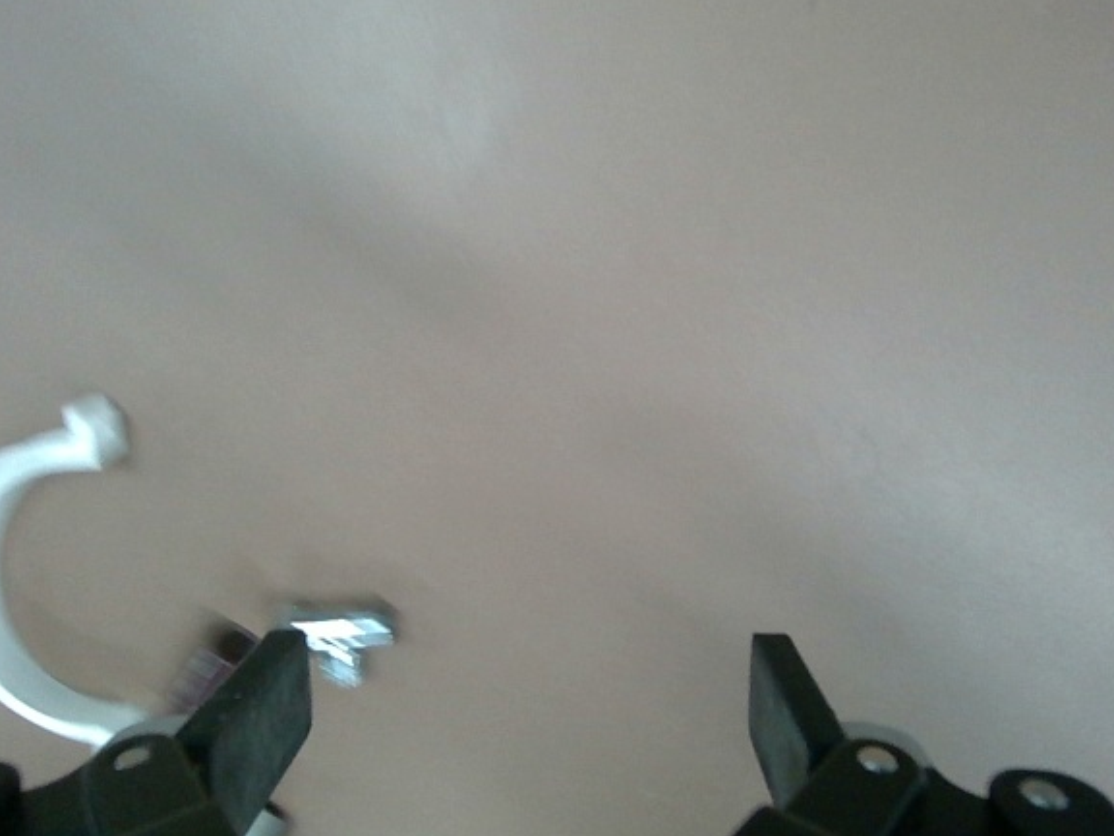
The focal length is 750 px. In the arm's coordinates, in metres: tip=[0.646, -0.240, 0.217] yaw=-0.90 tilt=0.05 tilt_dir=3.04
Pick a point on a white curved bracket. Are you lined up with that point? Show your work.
White curved bracket: at (91, 440)
Going straight down, the gripper lands at: (573, 459)
Error right in the picture ≈ -0.243 m
Error up in the picture ≈ 0.014 m
Picture right, in the arm's axes = (cos(yaw), sin(yaw)) = (cos(-0.90), sin(-0.90)) = (0.622, -0.783)
Picture up, in the arm's axes = (-sin(yaw), cos(yaw)) = (0.783, 0.622)
Move = error right × picture right + error up × picture up = -0.243 × (0.622, -0.783) + 0.014 × (0.783, 0.622) = (-0.140, 0.199) m
New position = tip + move = (0.646, -0.240) + (-0.140, 0.199) = (0.506, -0.041) m
Length of the move = √((-0.140)² + 0.199²) = 0.243 m
Lined up (within 0.02 m)? 0.243 ≥ 0.02, so no
